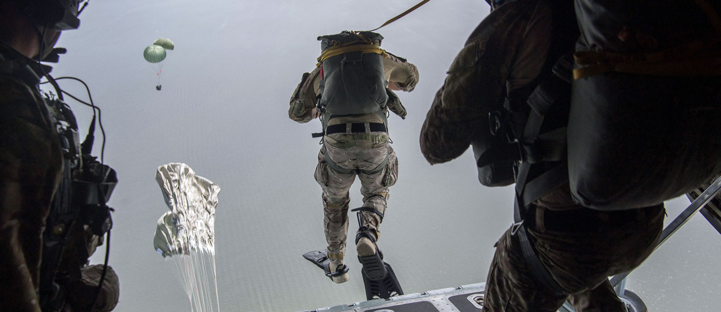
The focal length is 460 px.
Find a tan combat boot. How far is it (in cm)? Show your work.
Pixel: (370, 256)
Edges: (360, 228), (378, 279)
Size in the image = sqrt((378 - 360)**2 + (279 - 228)**2) = 54 px
Physical size ~ 38.3 cm
Distance from the camera = focal length * physical size / size in the image = 460 * 38.3 / 54 = 326.3 cm
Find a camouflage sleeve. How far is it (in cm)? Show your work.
Pixel: (463, 103)
Edges: (432, 163), (494, 45)
Size in the image = sqrt((494 - 432)**2 + (163 - 45)**2) = 133 px
Physical size ~ 44.8 cm
Distance from the camera = focal length * physical size / size in the image = 460 * 44.8 / 133 = 154.9 cm
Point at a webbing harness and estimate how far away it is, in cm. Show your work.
Pixel: (539, 154)
Edges: (535, 277), (563, 57)
Size in the image = sqrt((563 - 535)**2 + (277 - 57)**2) = 222 px
Physical size ~ 72.1 cm
Distance from the camera = focal length * physical size / size in the image = 460 * 72.1 / 222 = 149.4 cm
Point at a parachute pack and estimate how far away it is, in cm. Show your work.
Pixel: (352, 73)
Edges: (351, 32), (352, 114)
Size in the image = sqrt((352 - 351)**2 + (114 - 32)**2) = 82 px
Physical size ~ 52.1 cm
Distance from the camera = focal length * physical size / size in the image = 460 * 52.1 / 82 = 292.3 cm
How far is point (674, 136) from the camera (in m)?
1.220
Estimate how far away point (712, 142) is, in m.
1.258
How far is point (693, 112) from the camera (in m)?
1.203
